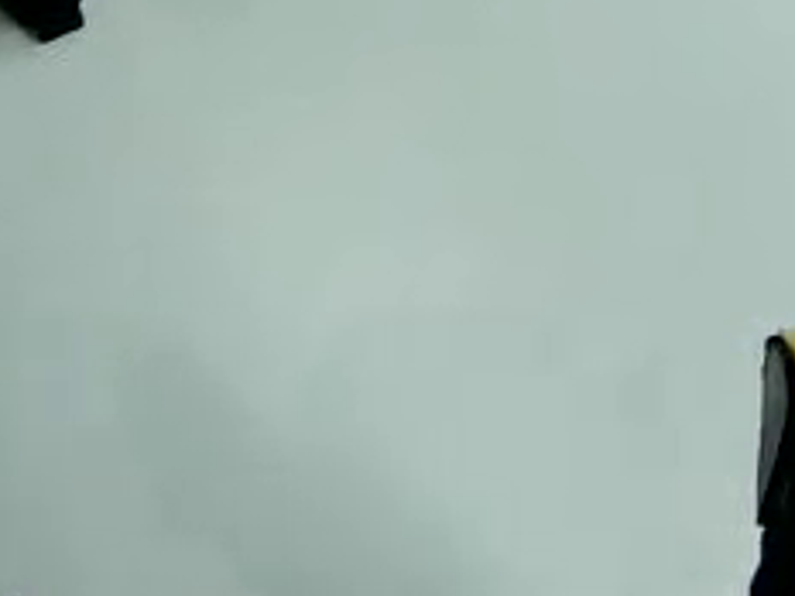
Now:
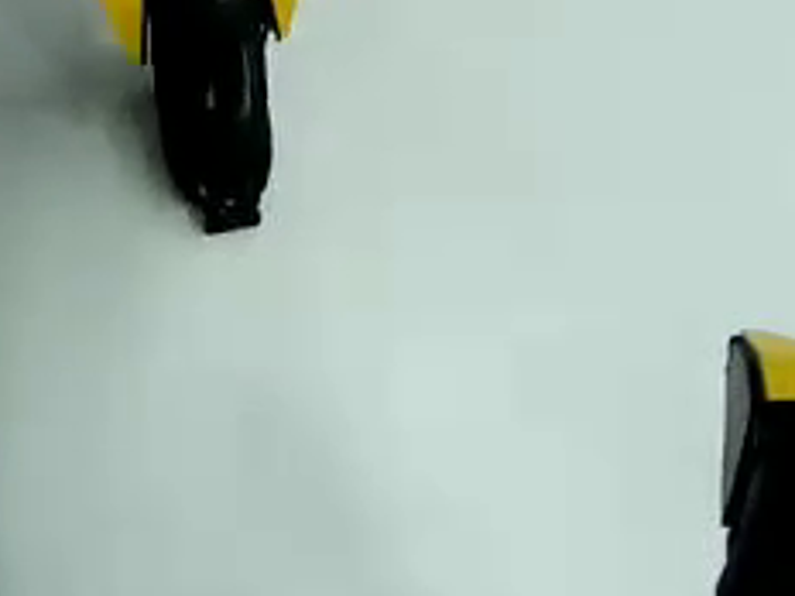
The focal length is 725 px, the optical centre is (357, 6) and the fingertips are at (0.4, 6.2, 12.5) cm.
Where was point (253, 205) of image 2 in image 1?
[74, 12]
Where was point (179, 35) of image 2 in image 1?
out of view
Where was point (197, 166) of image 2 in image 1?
out of view
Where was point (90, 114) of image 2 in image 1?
out of view
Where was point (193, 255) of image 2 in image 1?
[29, 64]
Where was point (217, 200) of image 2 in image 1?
[43, 16]
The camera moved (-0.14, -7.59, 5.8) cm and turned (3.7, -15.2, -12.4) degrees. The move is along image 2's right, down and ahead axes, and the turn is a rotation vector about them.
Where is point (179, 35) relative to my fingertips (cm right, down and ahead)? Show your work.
Same point in image 1: out of view, so can't triangulate
Depth: about 27.0 cm
Right of the camera = (x - centre x) * depth / focal length = (179 - 357) * 27.0 / 725 = -6.6 cm
Down from the camera = (y - centre y) * depth / focal length = (35 - 6) * 27.0 / 725 = 1.1 cm
Offset = (right, down, depth) - fingertips = (-6.6, 1.1, 27.0) - (0.4, 6.2, 12.5) = (-7.0, -5.1, 14.5) cm
Between the fingers? no
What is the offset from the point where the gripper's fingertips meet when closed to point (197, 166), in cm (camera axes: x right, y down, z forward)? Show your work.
Same point in image 1: out of view, so can't triangulate
Depth: about 28.0 cm
Right of the camera: about -6.4 cm
Down from the camera: about 6.4 cm
Offset = (right, down, depth) - fingertips = (-6.4, 6.4, 28.0) - (0.4, 6.2, 12.5) = (-6.8, 0.2, 15.5) cm
Between the fingers? no
